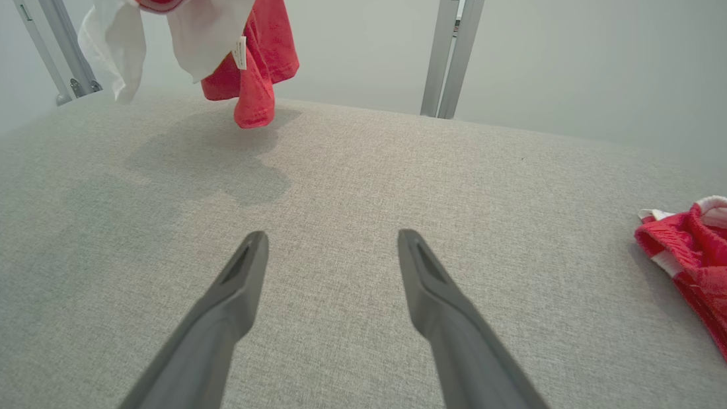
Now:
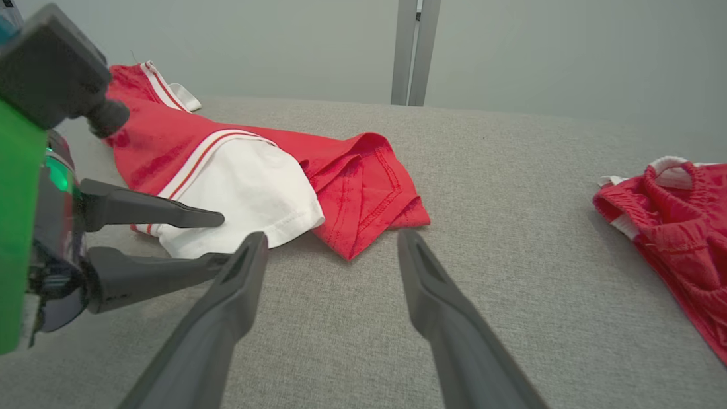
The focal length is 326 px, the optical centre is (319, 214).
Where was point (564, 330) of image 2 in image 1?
[603, 364]
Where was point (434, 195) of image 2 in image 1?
[473, 215]
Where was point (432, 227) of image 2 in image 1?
[471, 248]
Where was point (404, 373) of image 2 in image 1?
[441, 395]
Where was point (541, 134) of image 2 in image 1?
[580, 159]
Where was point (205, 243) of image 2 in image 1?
hidden
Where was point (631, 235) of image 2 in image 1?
[672, 272]
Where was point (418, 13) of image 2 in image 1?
[457, 21]
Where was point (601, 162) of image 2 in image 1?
[641, 193]
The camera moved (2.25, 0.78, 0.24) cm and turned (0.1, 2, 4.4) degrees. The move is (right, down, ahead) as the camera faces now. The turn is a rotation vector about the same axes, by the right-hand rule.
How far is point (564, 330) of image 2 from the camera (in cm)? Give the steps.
Same point in image 1: (603, 364)
Lens distortion: too large to triangulate
Estimated depth ≈ 19.1 cm
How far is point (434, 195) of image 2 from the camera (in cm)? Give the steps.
Same point in image 1: (473, 215)
Lens distortion: small
With the camera's turn undone = (473, 215) rotated by (-0.1, -2, -4.4) degrees = (459, 204)
Disparity in x = 459 − 434 = 25 px
Pixels from centre = 459 − 319 = 140 px
Depth = (focal length × move right − pixels from centre × move ahead) ÷ disparity = (326 × 2.25 − 140 × 0.24) ÷ 25 = (733.5 − 33.6) ÷ 25 = 699.9 ÷ 25 = 28.0 cm
